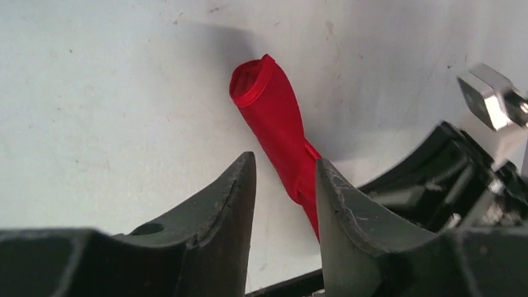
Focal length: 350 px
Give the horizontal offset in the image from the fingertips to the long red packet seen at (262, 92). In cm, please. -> Close to 1.5 cm to the left.
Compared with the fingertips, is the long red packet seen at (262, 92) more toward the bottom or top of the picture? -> The long red packet seen at (262, 92) is closer to the top edge than the fingertips.
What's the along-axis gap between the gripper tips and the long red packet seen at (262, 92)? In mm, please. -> About 90 mm, forward only.
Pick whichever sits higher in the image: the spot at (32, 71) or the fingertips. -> The spot at (32, 71) is higher in the image.
